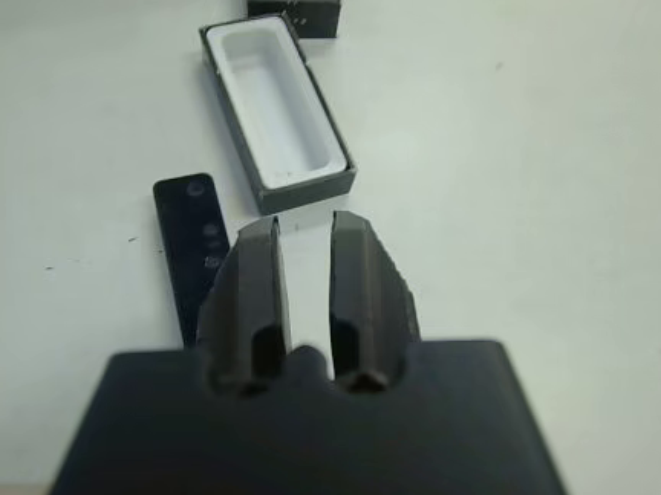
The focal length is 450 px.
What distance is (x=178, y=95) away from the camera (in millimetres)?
244

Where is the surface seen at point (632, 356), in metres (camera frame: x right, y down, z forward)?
(0.146, 0.053, 0.223)

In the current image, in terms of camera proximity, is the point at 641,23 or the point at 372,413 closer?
the point at 372,413

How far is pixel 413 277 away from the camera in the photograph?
0.731 feet

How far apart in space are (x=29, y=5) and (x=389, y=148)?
0.22 m

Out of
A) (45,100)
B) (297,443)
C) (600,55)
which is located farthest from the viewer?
(600,55)

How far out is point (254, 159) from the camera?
0.690ft

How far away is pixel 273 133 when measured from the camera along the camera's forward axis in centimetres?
24.1

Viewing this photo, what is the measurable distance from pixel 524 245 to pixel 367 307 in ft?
0.60

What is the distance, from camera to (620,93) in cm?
29.2

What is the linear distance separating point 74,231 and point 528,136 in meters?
0.25

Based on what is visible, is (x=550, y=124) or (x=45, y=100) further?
(x=550, y=124)

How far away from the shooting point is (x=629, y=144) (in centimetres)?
27.6

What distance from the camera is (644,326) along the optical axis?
0.23 m

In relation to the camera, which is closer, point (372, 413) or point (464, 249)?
point (372, 413)

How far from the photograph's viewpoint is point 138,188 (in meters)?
0.22

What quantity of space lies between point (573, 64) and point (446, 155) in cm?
12.0

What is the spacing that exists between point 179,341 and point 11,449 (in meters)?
0.07

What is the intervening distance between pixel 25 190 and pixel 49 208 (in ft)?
0.05

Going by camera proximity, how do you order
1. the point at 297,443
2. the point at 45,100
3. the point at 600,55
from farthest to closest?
the point at 600,55, the point at 45,100, the point at 297,443

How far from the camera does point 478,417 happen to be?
5.3cm

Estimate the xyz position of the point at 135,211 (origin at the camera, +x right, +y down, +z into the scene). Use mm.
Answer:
(-94, -17, 216)

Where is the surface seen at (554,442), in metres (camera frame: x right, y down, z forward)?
(0.098, 0.086, 0.202)
